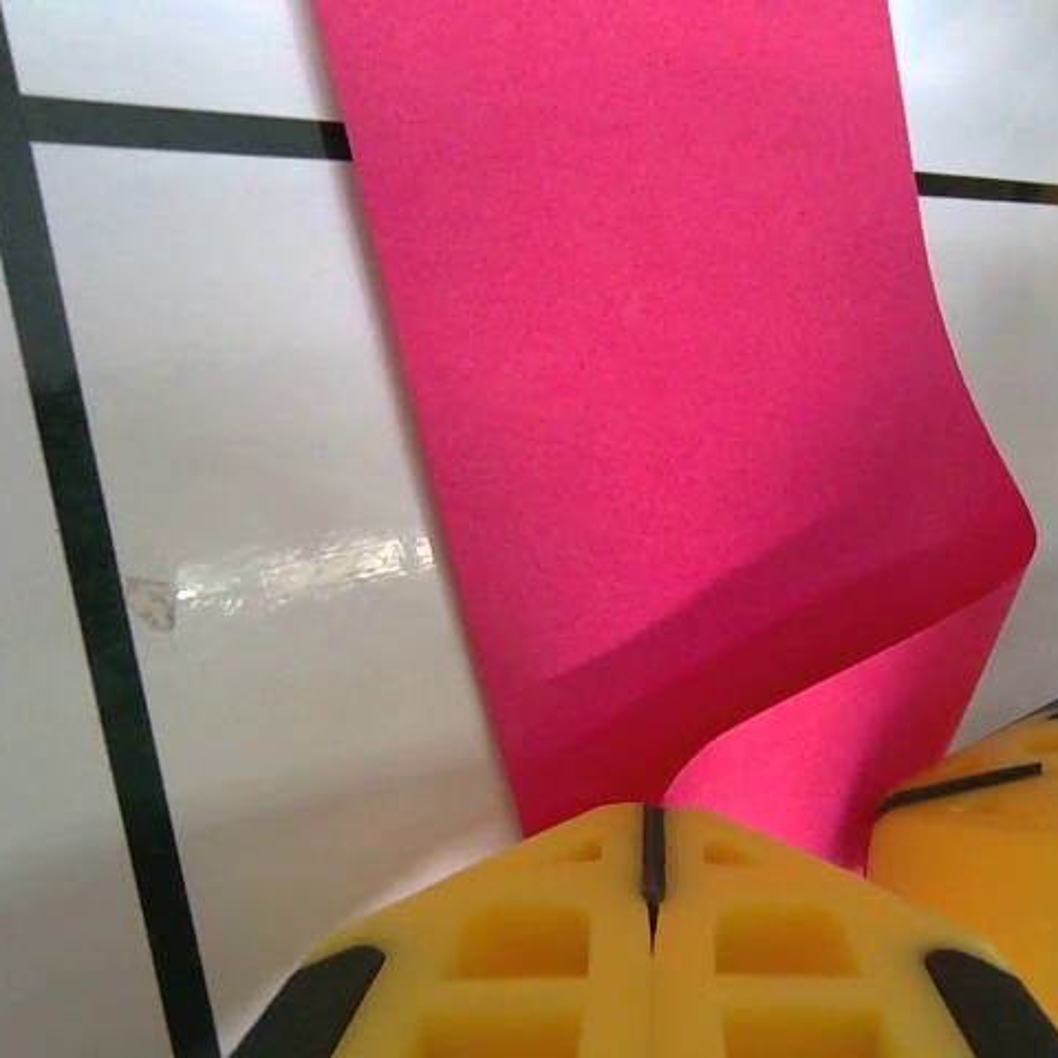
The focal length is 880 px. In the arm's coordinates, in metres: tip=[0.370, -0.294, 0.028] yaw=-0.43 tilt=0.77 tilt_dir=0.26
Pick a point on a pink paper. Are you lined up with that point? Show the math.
Pink paper: pixel (737, 523)
Spot straight below the gripper: (571, 812)
Error right in the picture ~ 0.027 m
Error up in the picture ~ 0.035 m
Picture right, in the arm's axes = (cos(yaw), sin(yaw)) = (cos(-0.43), sin(-0.43)) = (0.909, -0.417)
Picture up, in the arm's axes = (-sin(yaw), cos(yaw)) = (0.417, 0.909)
Move = error right * picture right + error up * picture up = 0.027 * (0.909, -0.417) + 0.035 * (0.417, 0.909) = (0.039, 0.021) m
Goal = tip + move = (0.370, -0.294) + (0.039, 0.021) = (0.409, -0.273) m
Length of the move = sqrt(0.039**2 + 0.021**2) = 0.044 m
Lined up (within 0.02 m)? 0.044 >= 0.02, so no
